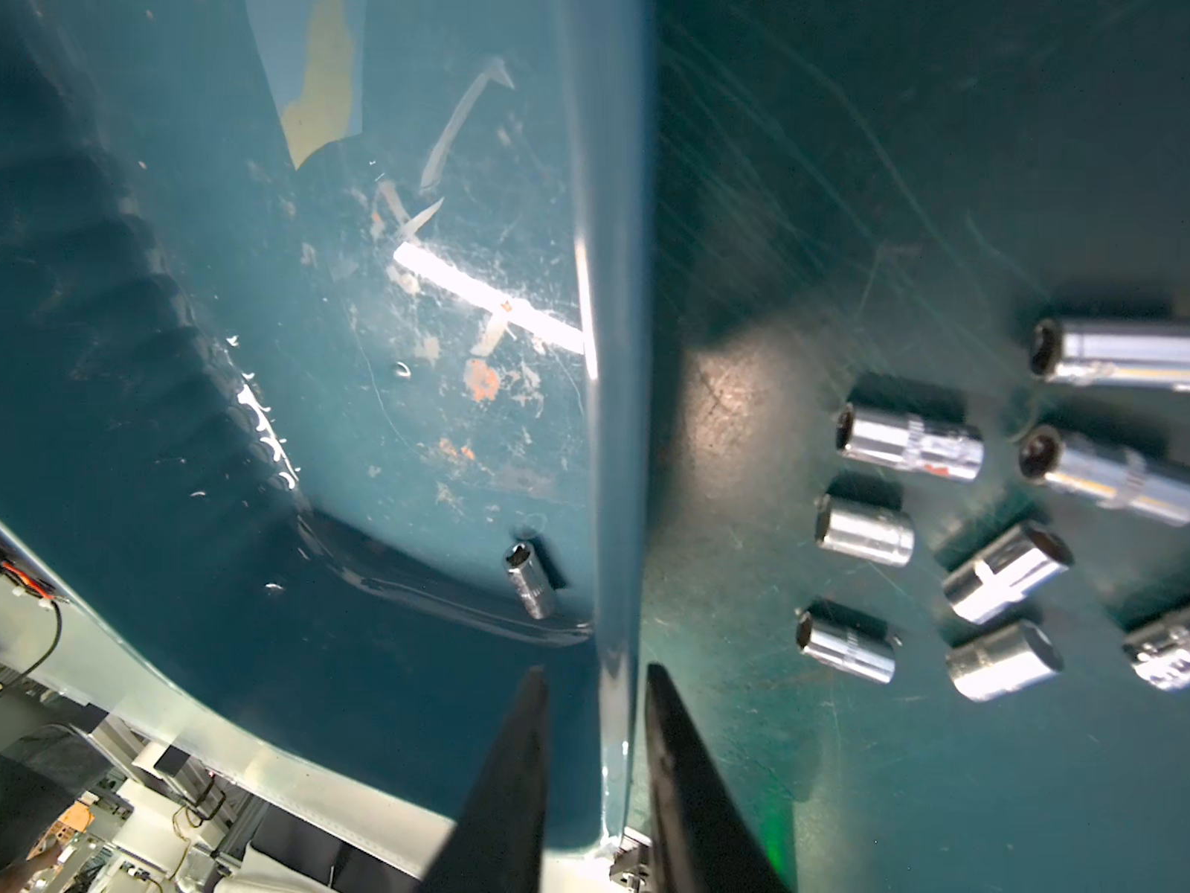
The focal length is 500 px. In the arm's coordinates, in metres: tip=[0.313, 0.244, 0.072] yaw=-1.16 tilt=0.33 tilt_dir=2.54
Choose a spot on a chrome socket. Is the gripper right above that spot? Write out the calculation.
Chrome socket: pixel (1114, 475)
Spot straight below the gripper: (595, 681)
Offset right in the picture ≈ 0.090 m
Offset up in the picture ≈ 0.034 m
Picture right, in the arm's axes = (cos(yaw), sin(yaw)) = (cos(-1.16), sin(-1.16)) = (0.399, -0.917)
Picture up, in the arm's axes = (-sin(yaw), cos(yaw)) = (0.917, 0.399)
Move = offset right × picture right + offset up × picture up = 0.090 × (0.399, -0.917) + 0.034 × (0.917, 0.399) = (0.067, -0.069) m
Goal = tip + move = (0.313, 0.244) + (0.067, -0.069) = (0.380, 0.175) m
Length of the move = √(0.067² + (-0.069)²) = 0.096 m
Lined up (within 0.02 m)? 0.096 ≥ 0.02, so no
